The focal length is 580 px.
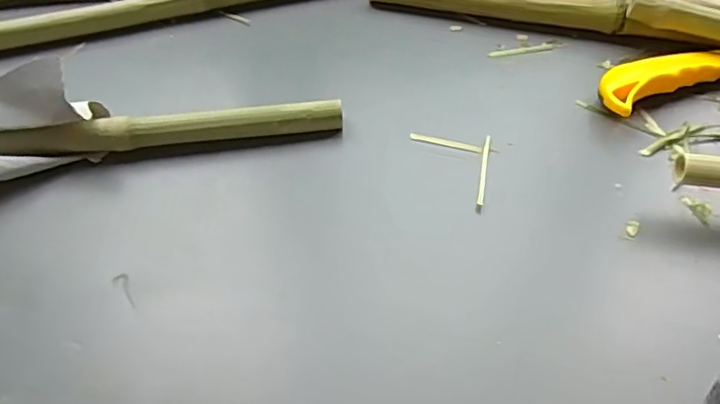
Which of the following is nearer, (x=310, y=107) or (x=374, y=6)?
(x=310, y=107)

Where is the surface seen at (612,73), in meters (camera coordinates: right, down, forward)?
(0.168, -0.086, 0.386)

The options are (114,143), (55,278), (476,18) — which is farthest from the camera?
(476,18)

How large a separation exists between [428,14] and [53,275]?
32.2cm

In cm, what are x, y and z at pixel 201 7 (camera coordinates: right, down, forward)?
(-12.2, -15.0, 44.8)

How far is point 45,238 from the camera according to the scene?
1.090 ft

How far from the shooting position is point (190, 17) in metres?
0.46

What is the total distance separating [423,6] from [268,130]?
0.18m

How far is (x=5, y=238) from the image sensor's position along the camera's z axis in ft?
1.10

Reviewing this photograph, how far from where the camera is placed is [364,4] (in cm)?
46.6

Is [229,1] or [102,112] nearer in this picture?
[102,112]

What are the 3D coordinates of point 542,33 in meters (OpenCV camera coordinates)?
(0.138, -0.127, 0.439)

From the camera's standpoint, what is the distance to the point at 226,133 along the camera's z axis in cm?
36.2

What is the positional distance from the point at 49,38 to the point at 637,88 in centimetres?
41.0

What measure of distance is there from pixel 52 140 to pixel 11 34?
5.00 inches

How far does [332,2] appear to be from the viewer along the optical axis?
47.1 cm

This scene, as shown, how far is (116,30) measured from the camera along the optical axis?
1.423 ft

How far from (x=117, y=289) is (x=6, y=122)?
0.12 metres

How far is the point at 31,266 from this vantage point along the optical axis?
12.81 inches

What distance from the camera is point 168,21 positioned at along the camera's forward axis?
45.2 cm

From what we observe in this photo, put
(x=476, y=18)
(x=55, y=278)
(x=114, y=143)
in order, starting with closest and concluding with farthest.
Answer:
(x=55, y=278), (x=114, y=143), (x=476, y=18)

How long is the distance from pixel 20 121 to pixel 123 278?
0.370ft
